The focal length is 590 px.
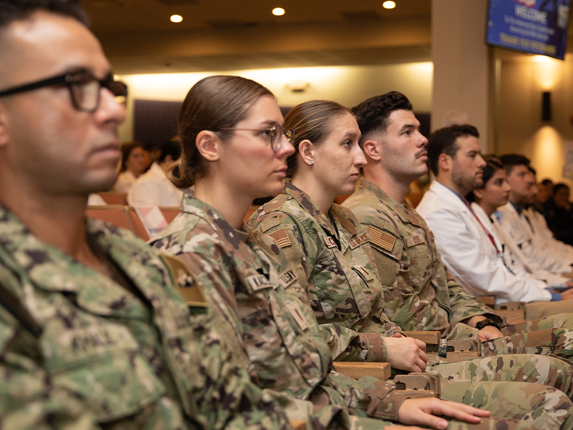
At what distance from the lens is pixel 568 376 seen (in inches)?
73.1

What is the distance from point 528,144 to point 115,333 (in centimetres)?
1190

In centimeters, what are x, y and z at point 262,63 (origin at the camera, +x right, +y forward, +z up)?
(-44, 1063, 272)

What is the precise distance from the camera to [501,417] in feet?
5.22

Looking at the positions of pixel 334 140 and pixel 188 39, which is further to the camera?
pixel 188 39

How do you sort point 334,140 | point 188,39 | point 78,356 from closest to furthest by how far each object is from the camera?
1. point 78,356
2. point 334,140
3. point 188,39

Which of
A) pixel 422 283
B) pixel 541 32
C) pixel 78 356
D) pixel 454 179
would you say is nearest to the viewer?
pixel 78 356

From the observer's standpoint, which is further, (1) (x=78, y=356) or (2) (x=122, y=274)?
(2) (x=122, y=274)

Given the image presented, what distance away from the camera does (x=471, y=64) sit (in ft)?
17.9

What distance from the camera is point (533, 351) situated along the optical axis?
2174 millimetres

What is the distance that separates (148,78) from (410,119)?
10291mm

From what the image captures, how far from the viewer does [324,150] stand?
2003mm

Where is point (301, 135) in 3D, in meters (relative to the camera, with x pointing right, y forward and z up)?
(0.05, 2.02, 0.27)

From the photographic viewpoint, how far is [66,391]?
2.55ft

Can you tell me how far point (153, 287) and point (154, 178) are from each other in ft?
14.6

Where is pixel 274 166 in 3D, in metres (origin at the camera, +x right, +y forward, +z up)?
(-0.03, 1.40, 0.12)

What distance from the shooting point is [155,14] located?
8758 mm

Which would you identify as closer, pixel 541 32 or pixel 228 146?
pixel 228 146

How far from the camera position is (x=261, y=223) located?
1.79 metres

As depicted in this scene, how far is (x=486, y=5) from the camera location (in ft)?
17.9

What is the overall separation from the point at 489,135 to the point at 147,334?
5.24 meters

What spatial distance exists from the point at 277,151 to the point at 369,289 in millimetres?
675

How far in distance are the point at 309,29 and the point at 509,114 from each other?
15.7ft
